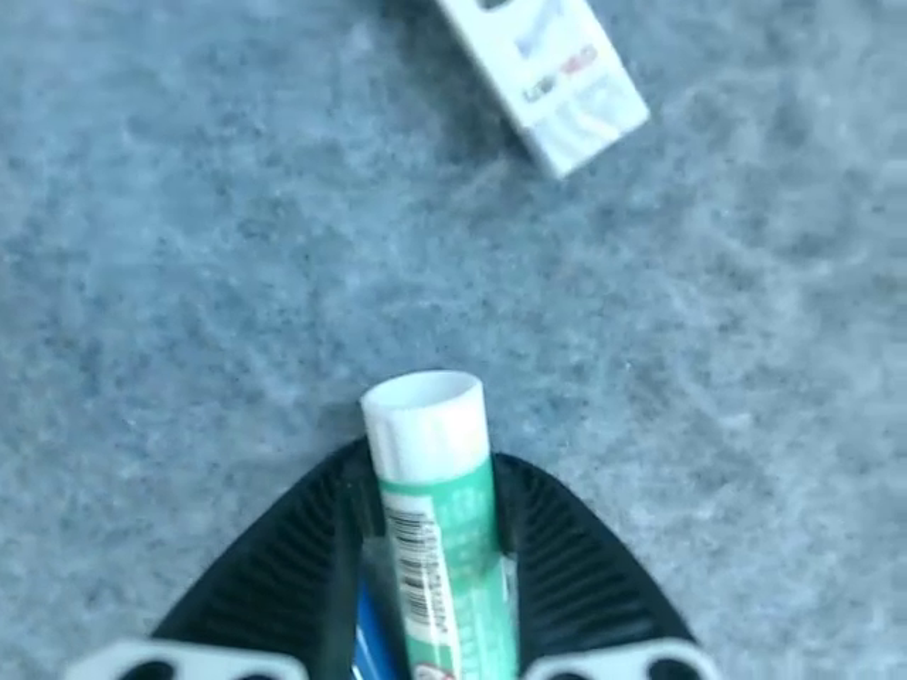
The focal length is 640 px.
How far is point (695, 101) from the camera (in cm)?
10.2
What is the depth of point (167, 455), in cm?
11.5
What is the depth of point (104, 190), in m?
0.103
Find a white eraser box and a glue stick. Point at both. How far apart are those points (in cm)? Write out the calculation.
White eraser box: pixel (546, 64), depth ≈ 8.5 cm
Glue stick: pixel (432, 526), depth ≈ 10.4 cm
Gap in the image plane ≈ 6.9 cm
Depth gap = 10.4 - 8.5 = 1.9 cm
Total distance = √(gap in the image plane² + depth gap²) = √(6.9² + 1.9²) = 7.2 cm
